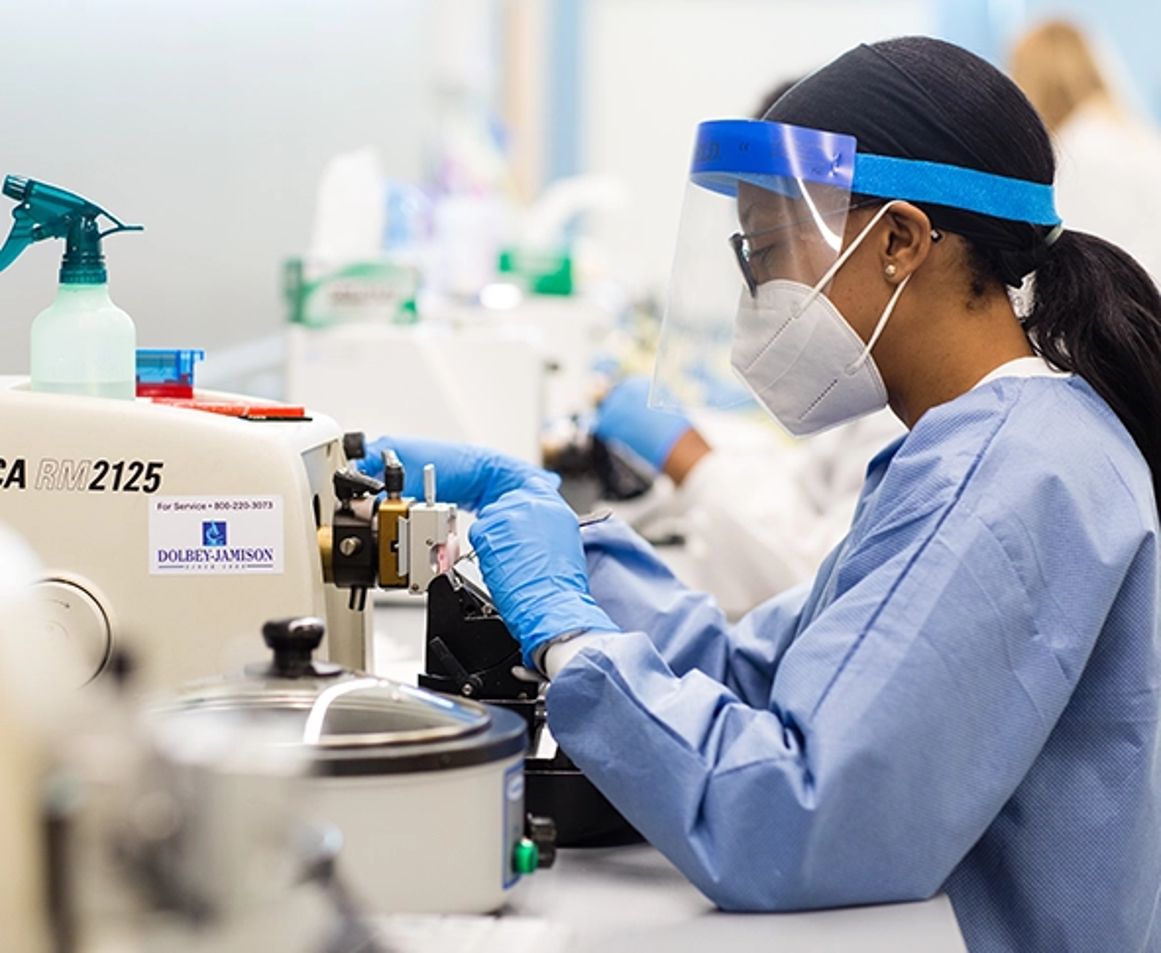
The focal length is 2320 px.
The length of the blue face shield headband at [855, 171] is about 22 cm.
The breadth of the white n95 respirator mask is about 10 cm.
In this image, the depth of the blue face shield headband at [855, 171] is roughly 144 cm.
